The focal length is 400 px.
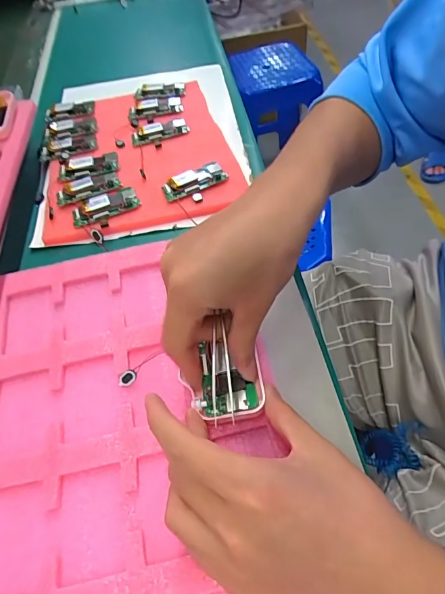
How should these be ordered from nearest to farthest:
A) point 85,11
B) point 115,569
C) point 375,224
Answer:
point 115,569 → point 85,11 → point 375,224

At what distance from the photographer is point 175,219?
424mm

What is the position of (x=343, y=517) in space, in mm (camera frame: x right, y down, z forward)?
(59, 108, 194)

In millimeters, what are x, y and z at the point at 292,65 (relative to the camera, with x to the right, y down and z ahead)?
(209, -688, 1187)

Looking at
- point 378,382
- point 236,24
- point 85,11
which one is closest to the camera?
point 378,382

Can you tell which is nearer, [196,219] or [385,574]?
[385,574]

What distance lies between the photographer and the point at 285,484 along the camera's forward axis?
0.660 feet

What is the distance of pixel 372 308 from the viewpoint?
46.3 centimetres

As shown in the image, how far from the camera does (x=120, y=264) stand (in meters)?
0.377

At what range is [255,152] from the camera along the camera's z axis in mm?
485

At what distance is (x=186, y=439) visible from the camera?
219mm

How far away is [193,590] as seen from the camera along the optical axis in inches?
8.99

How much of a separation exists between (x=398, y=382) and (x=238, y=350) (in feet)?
0.843

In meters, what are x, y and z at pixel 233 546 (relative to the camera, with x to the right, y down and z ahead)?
(0.006, 0.123, 0.197)

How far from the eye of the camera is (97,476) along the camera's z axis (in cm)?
27.5

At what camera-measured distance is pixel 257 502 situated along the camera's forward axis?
0.192 metres

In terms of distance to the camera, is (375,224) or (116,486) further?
(375,224)

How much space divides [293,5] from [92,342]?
1.756 metres

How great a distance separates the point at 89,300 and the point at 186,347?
14.2cm

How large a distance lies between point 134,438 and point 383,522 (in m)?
0.167

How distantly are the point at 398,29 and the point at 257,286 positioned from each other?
0.794ft

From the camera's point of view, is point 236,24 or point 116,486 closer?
point 116,486

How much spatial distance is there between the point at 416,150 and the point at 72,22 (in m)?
0.787
